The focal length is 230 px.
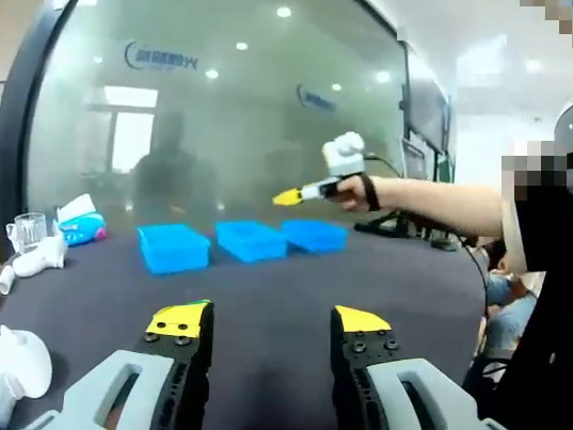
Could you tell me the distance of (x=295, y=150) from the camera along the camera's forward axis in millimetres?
839

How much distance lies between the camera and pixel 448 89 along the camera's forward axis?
150.9 cm

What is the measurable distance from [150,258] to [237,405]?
11.18 inches

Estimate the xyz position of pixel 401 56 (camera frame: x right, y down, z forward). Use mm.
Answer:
(923, -1235, 1275)

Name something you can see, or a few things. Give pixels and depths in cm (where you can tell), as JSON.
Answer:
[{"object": "glass cup", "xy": [26, 232]}, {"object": "frosted glass wall", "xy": [226, 113]}, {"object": "tissue pack", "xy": [82, 222], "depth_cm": 36.6}]

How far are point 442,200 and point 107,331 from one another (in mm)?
520

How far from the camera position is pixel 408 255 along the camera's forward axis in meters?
0.583

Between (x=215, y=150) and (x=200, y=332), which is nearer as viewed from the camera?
(x=200, y=332)

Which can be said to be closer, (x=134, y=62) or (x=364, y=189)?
(x=364, y=189)

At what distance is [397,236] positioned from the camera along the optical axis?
2.638 ft

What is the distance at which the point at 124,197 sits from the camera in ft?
1.666

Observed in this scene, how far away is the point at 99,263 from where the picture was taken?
0.321 meters

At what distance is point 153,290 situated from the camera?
28.4 cm

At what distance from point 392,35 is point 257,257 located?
184.9cm

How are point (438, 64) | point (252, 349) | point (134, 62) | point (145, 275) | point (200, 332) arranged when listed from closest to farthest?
point (200, 332) → point (252, 349) → point (145, 275) → point (134, 62) → point (438, 64)

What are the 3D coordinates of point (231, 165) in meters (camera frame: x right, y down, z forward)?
(-0.176, -0.156, 0.694)

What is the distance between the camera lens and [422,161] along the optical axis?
3.161ft

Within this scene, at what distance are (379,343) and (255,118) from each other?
0.758m
